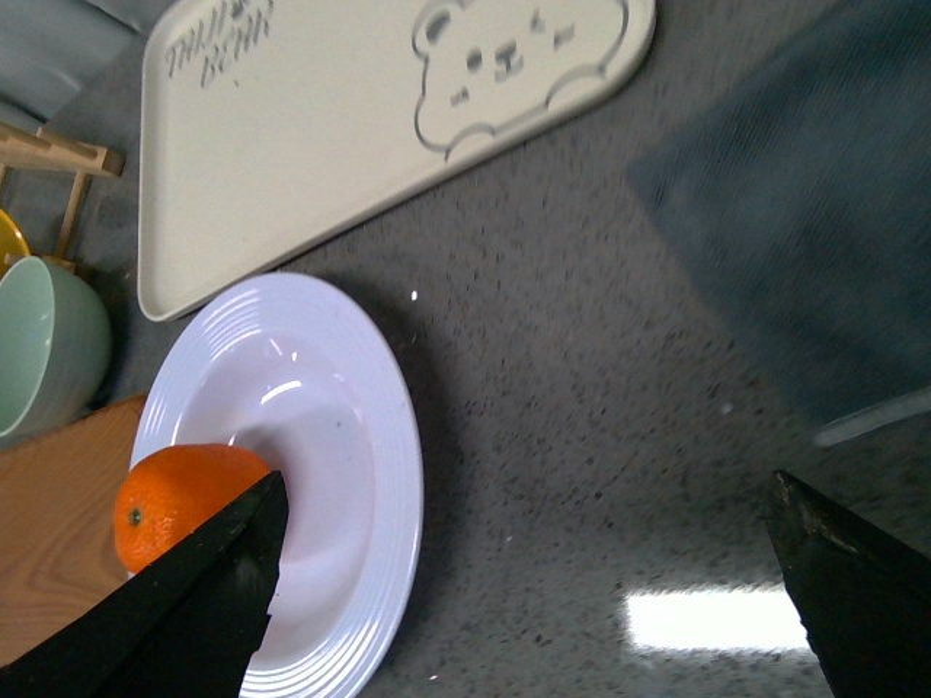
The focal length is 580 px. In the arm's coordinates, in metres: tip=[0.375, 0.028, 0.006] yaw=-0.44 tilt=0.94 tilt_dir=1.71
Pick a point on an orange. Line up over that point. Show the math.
Orange: pixel (179, 486)
Going straight down, the gripper lands at: (702, 489)
Error right in the picture ≈ -0.214 m
Error up in the picture ≈ -0.003 m
Picture right, in the arm's axes = (cos(yaw), sin(yaw)) = (cos(-0.44), sin(-0.44)) = (0.905, -0.426)
Picture up, in the arm's axes = (-sin(yaw), cos(yaw)) = (0.426, 0.905)
Move = error right × picture right + error up × picture up = -0.214 × (0.905, -0.426) + (-0.003) × (0.426, 0.905) = (-0.195, 0.088) m
Target = tip + move = (0.375, 0.028) + (-0.195, 0.088) = (0.180, 0.116) m
Length of the move = √((-0.195)² + 0.088²) = 0.214 m
Lined up before the move (within 0.02 m)? 0.214 ≥ 0.02, so no
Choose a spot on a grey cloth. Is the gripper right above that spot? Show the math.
Grey cloth: pixel (790, 195)
Going straight down, the gripper lands at: (702, 489)
Error right in the picture ≈ 0.036 m
Error up in the picture ≈ 0.097 m
Picture right, in the arm's axes = (cos(yaw), sin(yaw)) = (cos(-0.44), sin(-0.44)) = (0.905, -0.426)
Picture up, in the arm's axes = (-sin(yaw), cos(yaw)) = (0.426, 0.905)
Move = error right × picture right + error up × picture up = 0.036 × (0.905, -0.426) + 0.097 × (0.426, 0.905) = (0.074, 0.072) m
Target = tip + move = (0.375, 0.028) + (0.074, 0.072) = (0.449, 0.100) m
Length of the move = √(0.074² + 0.072²) = 0.103 m
Lined up (within 0.02 m)? 0.103 ≥ 0.02, so no
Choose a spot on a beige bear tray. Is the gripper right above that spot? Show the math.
Beige bear tray: pixel (298, 115)
Going straight down, the gripper lands at: (702, 489)
Error right in the picture ≈ -0.225 m
Error up in the picture ≈ 0.226 m
Picture right, in the arm's axes = (cos(yaw), sin(yaw)) = (cos(-0.44), sin(-0.44)) = (0.905, -0.426)
Picture up, in the arm's axes = (-sin(yaw), cos(yaw)) = (0.426, 0.905)
Move = error right × picture right + error up × picture up = -0.225 × (0.905, -0.426) + 0.226 × (0.426, 0.905) = (-0.107, 0.300) m
Target = tip + move = (0.375, 0.028) + (-0.107, 0.300) = (0.268, 0.328) m
Length of the move = √((-0.107)² + 0.300²) = 0.319 m
Lined up (within 0.02 m)? 0.319 ≥ 0.02, so no
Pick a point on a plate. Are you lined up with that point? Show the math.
Plate: pixel (282, 371)
Going straight down, the gripper lands at: (702, 489)
Error right in the picture ≈ -0.210 m
Error up in the picture ≈ 0.059 m
Picture right, in the arm's axes = (cos(yaw), sin(yaw)) = (cos(-0.44), sin(-0.44)) = (0.905, -0.426)
Picture up, in the arm's axes = (-sin(yaw), cos(yaw)) = (0.426, 0.905)
Move = error right × picture right + error up × picture up = -0.210 × (0.905, -0.426) + 0.059 × (0.426, 0.905) = (-0.165, 0.143) m
Target = tip + move = (0.375, 0.028) + (-0.165, 0.143) = (0.210, 0.171) m
Length of the move = √((-0.165)² + 0.143²) = 0.218 m
Lined up (within 0.02 m)? 0.218 ≥ 0.02, so no
